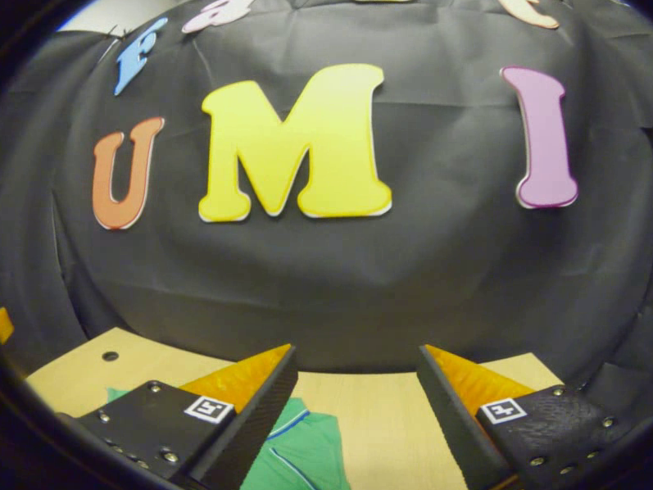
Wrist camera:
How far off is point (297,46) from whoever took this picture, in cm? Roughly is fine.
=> 40 cm
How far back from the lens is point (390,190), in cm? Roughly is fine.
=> 40 cm
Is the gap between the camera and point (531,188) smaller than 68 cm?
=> Yes
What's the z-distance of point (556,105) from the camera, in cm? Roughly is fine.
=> 28 cm
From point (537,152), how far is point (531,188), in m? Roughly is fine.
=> 0.08 m
